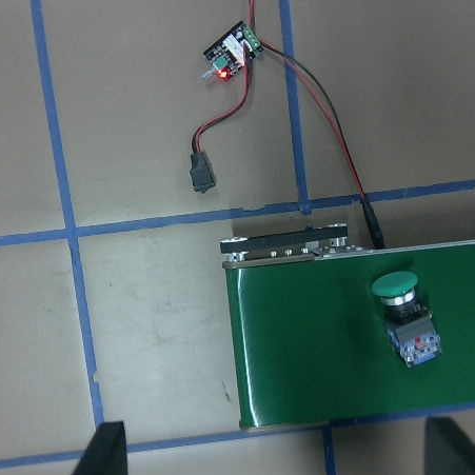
Robot, is the green-capped button at [393, 284] under 0.2m from your finger tips? -> no
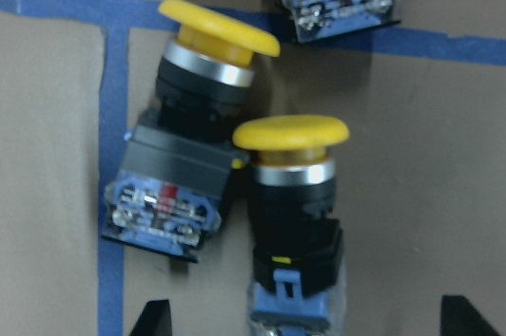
Robot, is the yellow-capped push button at [211, 33] under 0.2m from your finger tips? -> yes
